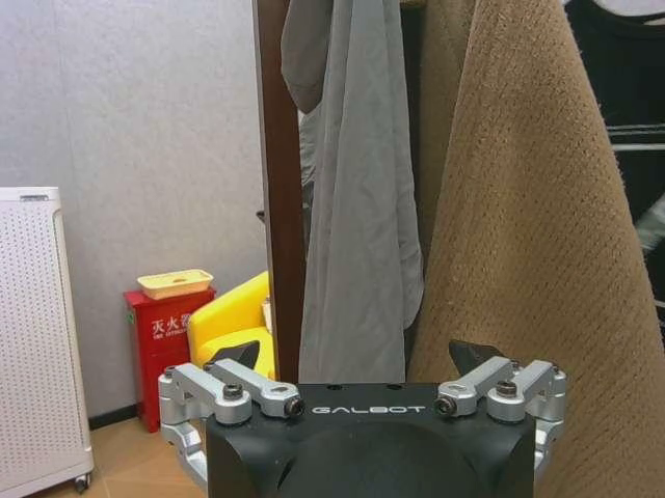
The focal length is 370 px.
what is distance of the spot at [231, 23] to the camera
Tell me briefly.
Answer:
It's roughly 1.38 m from the lens.
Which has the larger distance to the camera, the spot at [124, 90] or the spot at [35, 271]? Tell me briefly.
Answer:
I'd go with the spot at [124, 90].
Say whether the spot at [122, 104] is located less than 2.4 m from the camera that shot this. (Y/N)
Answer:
Y
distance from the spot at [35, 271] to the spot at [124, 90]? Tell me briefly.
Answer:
Roughly 0.66 m in a straight line.
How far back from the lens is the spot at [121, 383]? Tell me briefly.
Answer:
1.29 m or so.
